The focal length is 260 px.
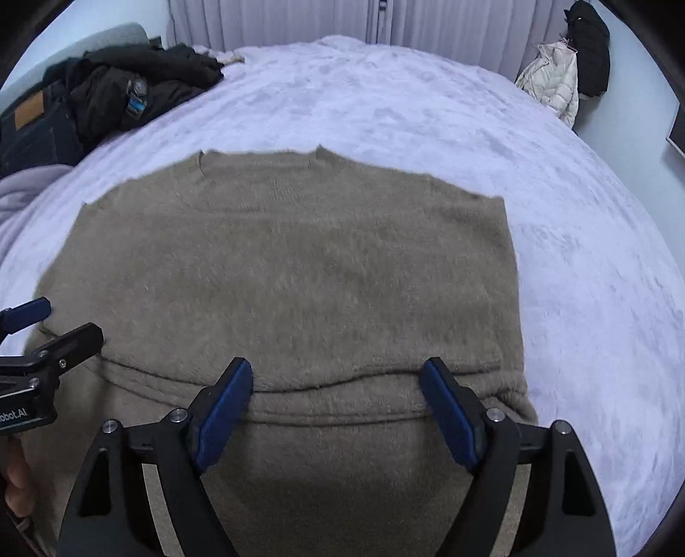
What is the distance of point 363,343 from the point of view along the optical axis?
0.126m

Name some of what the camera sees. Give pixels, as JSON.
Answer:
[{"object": "cream puffer jacket", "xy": [554, 82]}, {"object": "black coat", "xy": [592, 51]}]

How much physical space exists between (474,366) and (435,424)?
0.035 meters

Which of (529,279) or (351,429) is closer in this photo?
(351,429)

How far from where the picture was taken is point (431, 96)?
0.356 metres

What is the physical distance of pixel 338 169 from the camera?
0.701ft

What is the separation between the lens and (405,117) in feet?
0.947

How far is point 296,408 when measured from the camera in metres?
0.114

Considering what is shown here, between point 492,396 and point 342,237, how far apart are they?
0.130m

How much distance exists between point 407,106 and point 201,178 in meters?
0.310

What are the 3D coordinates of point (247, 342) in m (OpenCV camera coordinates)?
(-0.046, 0.027, 0.128)

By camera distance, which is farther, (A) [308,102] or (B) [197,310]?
(A) [308,102]

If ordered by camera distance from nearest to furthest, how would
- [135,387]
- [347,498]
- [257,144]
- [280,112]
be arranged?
[347,498] → [135,387] → [257,144] → [280,112]

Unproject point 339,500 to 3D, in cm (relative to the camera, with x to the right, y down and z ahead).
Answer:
(0.2, 9.7, 9.3)

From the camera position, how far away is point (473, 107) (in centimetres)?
34.2

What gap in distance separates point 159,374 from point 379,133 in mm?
309

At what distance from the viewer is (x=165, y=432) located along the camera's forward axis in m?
0.060

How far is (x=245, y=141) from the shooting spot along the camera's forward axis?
0.819 feet
